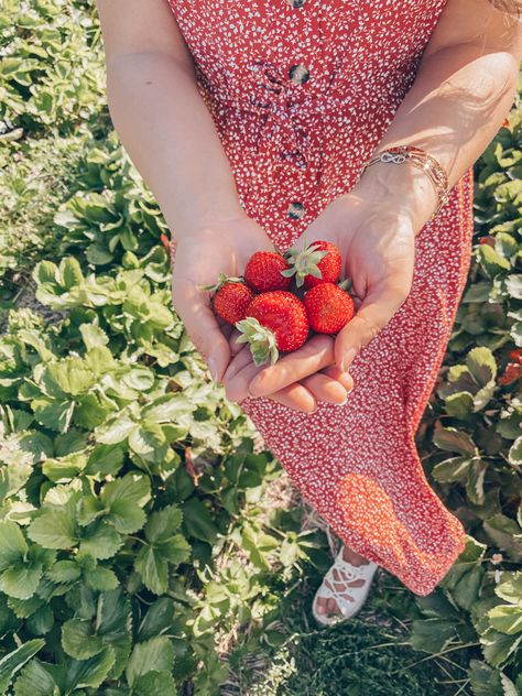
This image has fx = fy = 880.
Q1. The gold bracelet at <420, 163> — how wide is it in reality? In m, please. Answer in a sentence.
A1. It measures about 0.056 m.

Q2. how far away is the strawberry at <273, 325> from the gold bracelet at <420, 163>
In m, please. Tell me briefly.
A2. Approximately 0.168 m.

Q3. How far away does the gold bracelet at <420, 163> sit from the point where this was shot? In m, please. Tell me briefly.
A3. Looks like 0.658 m.

